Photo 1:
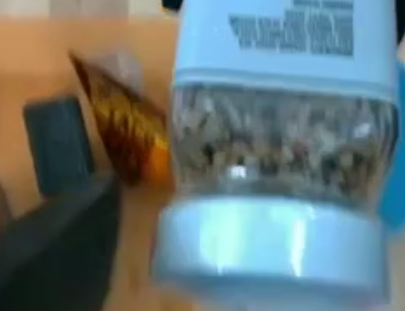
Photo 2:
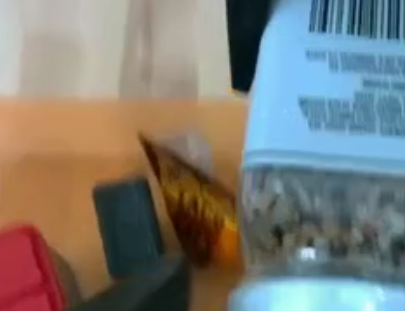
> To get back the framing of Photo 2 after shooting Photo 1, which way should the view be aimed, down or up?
Up
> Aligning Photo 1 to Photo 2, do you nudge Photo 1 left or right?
Right
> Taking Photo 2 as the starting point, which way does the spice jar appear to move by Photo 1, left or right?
Left
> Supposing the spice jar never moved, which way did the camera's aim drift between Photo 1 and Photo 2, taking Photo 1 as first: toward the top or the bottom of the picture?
The top
